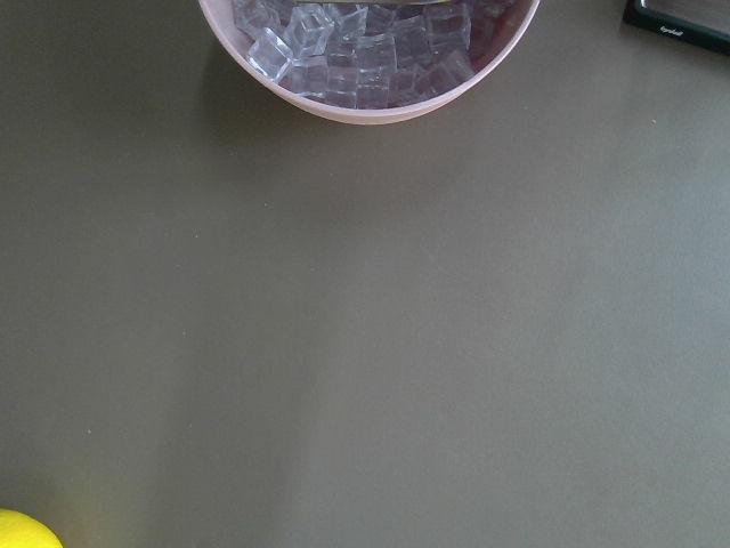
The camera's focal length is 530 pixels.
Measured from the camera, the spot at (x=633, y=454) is 369mm away.
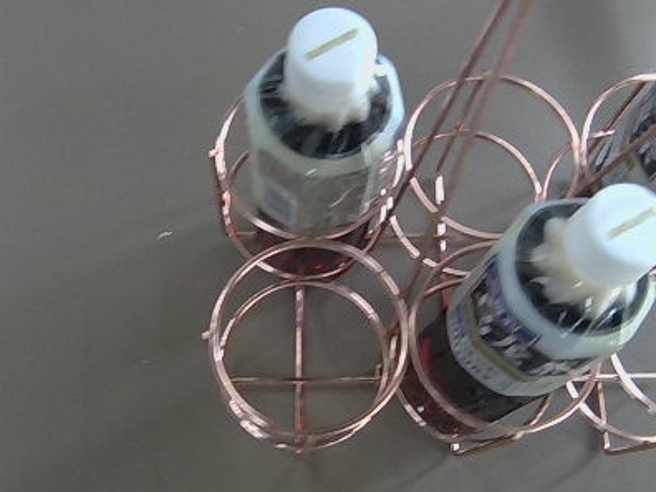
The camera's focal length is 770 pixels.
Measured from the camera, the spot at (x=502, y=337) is 299mm away.
